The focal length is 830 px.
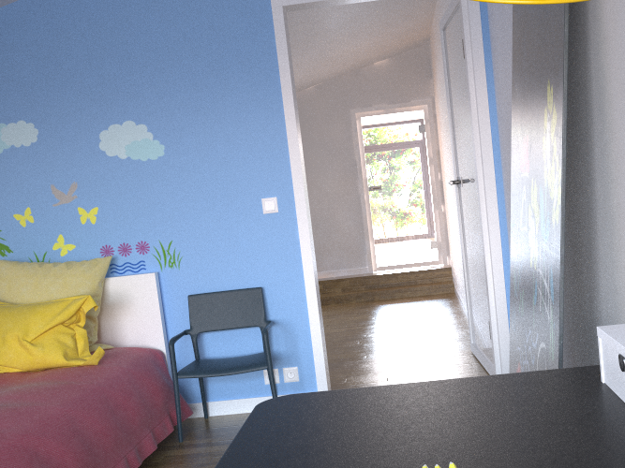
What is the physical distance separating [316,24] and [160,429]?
4.51 m

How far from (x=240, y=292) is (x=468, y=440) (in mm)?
3239

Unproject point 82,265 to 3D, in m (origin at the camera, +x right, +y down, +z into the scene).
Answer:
(-1.16, 0.16, 4.26)

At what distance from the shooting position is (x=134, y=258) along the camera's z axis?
14.6ft

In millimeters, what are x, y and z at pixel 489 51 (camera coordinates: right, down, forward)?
(887, -915, 4181)

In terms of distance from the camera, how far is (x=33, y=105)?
4452mm

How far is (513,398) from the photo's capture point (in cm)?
135

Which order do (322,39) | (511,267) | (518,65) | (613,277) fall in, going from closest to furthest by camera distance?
(613,277) → (518,65) → (511,267) → (322,39)

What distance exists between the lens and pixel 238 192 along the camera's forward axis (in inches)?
172

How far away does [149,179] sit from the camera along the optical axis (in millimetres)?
4410

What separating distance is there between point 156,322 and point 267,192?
894 millimetres

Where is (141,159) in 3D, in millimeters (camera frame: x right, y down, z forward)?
(-891, -385, 4406)

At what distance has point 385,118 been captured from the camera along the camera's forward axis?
10.8 metres

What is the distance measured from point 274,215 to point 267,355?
78 cm

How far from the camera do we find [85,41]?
440 centimetres

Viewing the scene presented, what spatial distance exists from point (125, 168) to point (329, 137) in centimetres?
656

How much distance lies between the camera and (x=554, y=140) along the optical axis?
82.7 inches

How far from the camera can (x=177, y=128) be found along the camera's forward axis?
14.4 ft

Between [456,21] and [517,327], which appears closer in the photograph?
[517,327]

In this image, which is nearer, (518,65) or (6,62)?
(518,65)

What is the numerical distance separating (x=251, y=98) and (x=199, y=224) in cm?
70

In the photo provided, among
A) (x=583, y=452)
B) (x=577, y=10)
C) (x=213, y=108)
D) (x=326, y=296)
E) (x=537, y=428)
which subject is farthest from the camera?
(x=326, y=296)

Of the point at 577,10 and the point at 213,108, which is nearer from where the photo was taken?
the point at 577,10
